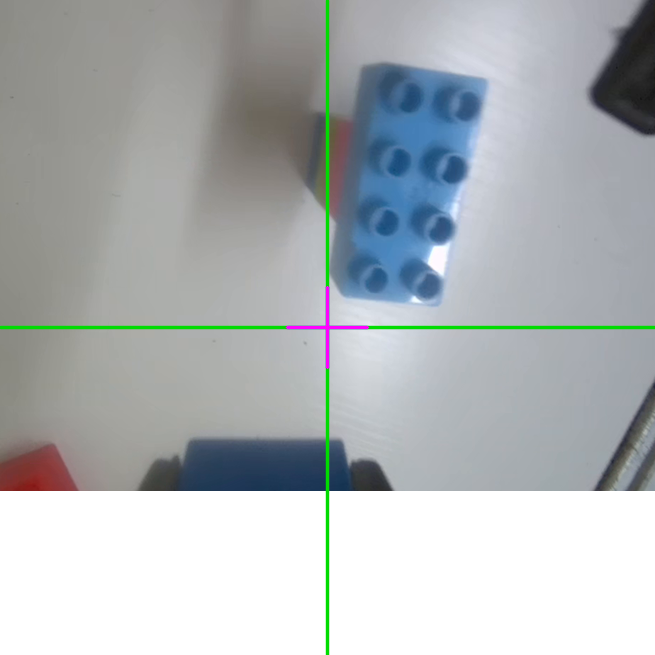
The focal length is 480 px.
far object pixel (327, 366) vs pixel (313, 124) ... pixel (327, 366)
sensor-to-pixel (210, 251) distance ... 204 mm
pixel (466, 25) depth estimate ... 200 mm
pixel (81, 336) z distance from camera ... 203 mm
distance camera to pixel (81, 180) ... 182 mm
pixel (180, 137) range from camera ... 187 mm
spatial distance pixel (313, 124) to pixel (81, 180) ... 98 mm
